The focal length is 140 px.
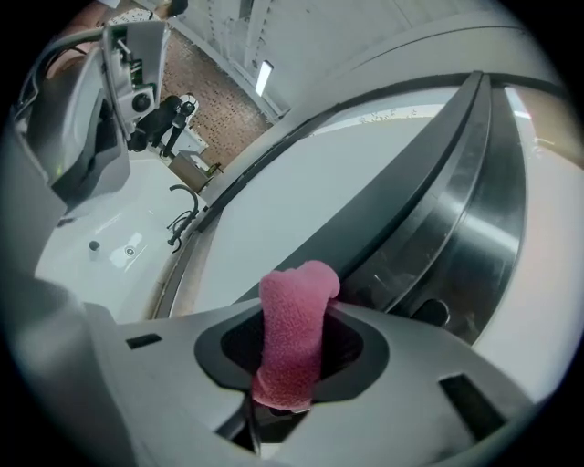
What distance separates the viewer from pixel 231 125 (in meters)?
2.623

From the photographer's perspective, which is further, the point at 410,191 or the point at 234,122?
the point at 234,122

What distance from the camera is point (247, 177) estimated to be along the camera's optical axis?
1.466 m

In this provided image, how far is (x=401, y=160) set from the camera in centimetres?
13.4

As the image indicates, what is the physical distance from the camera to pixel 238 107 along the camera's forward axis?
2.460m

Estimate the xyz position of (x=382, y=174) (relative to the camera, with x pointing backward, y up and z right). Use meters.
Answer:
(-0.140, 0.066, 0.107)

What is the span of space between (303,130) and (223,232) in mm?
1389

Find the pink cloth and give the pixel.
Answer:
(292, 334)

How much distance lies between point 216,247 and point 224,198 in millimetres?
971

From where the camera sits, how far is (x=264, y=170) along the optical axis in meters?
1.353

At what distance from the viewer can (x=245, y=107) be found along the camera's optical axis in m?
2.512

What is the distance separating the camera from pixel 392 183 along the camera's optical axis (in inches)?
4.87

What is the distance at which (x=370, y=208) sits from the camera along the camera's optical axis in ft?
0.413

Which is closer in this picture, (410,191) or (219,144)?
(410,191)

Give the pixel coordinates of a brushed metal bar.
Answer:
(479,237)

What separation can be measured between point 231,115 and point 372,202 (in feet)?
12.693

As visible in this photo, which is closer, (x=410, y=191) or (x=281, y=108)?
(x=410, y=191)

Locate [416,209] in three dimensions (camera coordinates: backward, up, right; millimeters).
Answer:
(-101, 19, 114)

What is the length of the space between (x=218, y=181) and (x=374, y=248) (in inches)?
100.92
